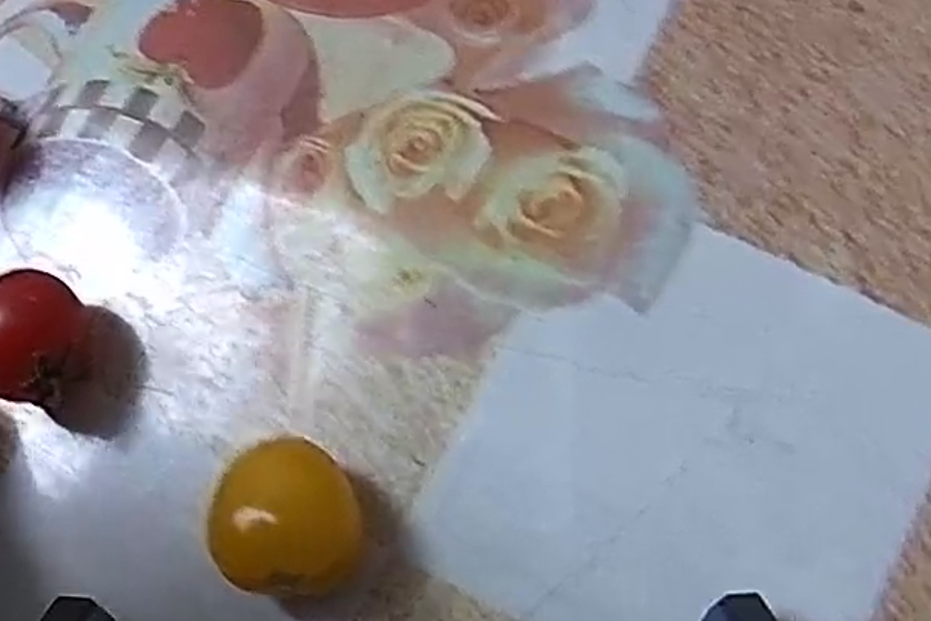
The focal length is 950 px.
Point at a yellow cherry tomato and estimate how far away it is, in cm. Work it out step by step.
Position in the image: (286, 528)
Edge pixels: (285, 437), (285, 594)
Apparent span = 594 - 437 = 157 px
Actual span ≈ 2.1 cm
Distance from the camera = focal length × actual span / apparent span = 950 × 2.1 / 157 = 12.7 cm
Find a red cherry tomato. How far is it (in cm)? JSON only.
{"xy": [22, 340], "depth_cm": 13.8}
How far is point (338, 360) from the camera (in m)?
0.144
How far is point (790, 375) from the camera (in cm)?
12.8
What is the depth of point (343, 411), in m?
0.142
